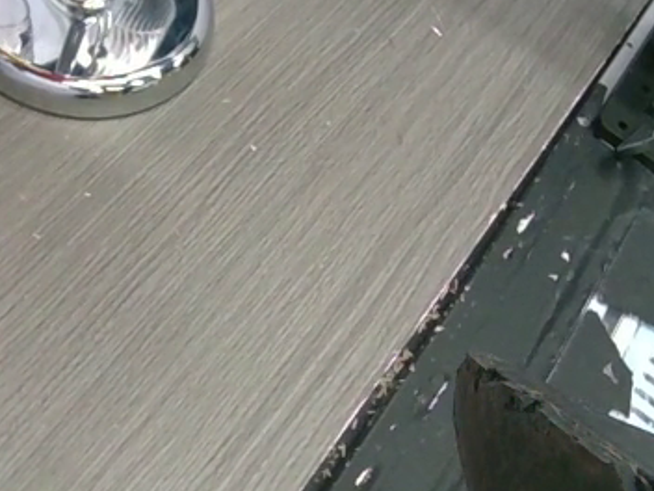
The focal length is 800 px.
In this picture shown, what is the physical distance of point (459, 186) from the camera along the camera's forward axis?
470 millimetres

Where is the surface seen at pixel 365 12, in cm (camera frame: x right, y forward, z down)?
(2.2, 51.6, -14.7)

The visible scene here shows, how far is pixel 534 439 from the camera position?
0.115 metres

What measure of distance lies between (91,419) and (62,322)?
0.049m

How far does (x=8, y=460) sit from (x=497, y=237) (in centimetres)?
28.3

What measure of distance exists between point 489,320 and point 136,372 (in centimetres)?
18.6

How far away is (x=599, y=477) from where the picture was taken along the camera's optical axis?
0.097 meters

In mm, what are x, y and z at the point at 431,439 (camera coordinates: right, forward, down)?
(49, 391, 93)

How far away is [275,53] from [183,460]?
24.8 cm

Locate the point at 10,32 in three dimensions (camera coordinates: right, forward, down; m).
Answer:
(-0.167, 0.408, -0.112)

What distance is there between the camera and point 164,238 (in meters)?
0.401

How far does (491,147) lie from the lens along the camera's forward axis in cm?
49.1

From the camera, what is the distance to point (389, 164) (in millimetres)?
463

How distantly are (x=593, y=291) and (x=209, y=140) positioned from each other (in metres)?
0.226

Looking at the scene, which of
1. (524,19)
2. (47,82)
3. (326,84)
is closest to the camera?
(47,82)

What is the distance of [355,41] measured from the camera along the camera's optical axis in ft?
1.643

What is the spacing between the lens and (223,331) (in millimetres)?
386

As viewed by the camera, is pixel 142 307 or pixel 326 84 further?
pixel 326 84

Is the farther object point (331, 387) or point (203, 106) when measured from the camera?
point (203, 106)

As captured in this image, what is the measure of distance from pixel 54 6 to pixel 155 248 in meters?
0.144

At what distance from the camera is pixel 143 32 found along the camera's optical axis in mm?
432

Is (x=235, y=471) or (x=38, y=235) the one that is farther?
(x=38, y=235)

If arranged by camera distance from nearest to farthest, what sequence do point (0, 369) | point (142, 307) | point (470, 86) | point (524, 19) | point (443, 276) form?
point (0, 369), point (142, 307), point (443, 276), point (470, 86), point (524, 19)
